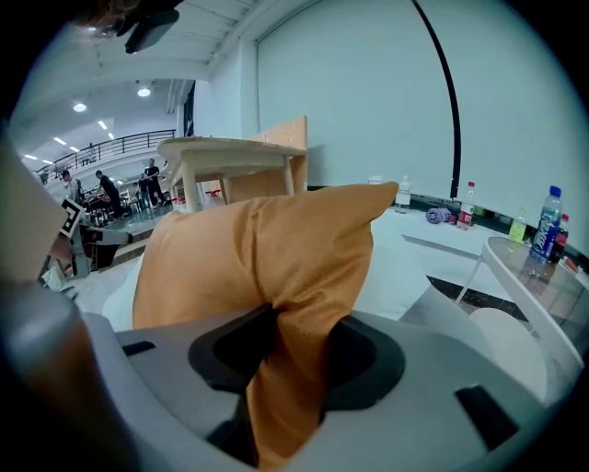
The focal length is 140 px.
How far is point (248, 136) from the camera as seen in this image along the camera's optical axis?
4.250ft

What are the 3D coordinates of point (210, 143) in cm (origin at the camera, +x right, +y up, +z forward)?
(-32.0, 35.2, 41.0)

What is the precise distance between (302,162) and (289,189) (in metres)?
0.206

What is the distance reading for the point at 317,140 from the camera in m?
0.971

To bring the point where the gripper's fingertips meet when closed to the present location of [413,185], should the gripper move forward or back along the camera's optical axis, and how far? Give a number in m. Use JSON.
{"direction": "forward", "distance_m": 0.549}

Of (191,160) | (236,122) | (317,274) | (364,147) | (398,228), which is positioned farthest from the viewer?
(236,122)

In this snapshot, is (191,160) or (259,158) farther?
(259,158)

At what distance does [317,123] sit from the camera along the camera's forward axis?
910mm

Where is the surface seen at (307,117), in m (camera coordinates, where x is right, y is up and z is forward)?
(0.097, 0.994, 0.935)

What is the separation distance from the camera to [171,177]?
871 millimetres

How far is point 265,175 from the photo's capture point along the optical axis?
1.112m

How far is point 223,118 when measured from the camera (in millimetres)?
1393

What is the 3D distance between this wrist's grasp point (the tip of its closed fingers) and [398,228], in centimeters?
76.0

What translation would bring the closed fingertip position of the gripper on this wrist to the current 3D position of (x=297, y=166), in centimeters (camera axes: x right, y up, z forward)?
(1.8, 54.1, 78.1)

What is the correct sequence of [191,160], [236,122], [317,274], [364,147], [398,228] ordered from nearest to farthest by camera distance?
[317,274], [191,160], [398,228], [364,147], [236,122]

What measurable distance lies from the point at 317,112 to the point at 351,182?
632 mm

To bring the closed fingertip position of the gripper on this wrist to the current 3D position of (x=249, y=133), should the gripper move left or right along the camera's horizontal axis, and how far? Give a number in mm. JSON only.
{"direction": "left", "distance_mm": 510}

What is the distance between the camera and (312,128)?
95.3cm

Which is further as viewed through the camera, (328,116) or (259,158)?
(328,116)

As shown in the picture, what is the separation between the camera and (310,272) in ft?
0.283

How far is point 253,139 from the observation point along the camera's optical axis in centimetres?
109.7

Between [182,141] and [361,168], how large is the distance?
3.210ft

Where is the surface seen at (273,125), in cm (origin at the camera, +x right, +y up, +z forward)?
(-22.9, 114.7, 118.8)

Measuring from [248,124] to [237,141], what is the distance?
1198mm

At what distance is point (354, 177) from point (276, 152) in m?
0.557

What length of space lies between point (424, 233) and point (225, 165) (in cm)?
101.3

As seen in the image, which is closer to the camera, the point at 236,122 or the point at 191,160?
the point at 191,160
